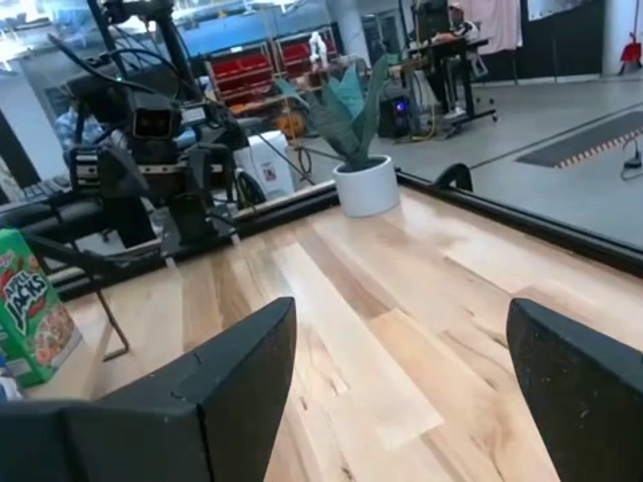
[INFO] the point at column 121, row 384 depth from viewpoint (m): 0.4
[INFO] the point at column 480, row 54 z-depth (m): 6.0
[INFO] distant one of the point at column 10, row 24, the point at column 489, row 110: point at column 489, row 110
[INFO] distance camera to the point at column 324, row 446 (m): 0.3
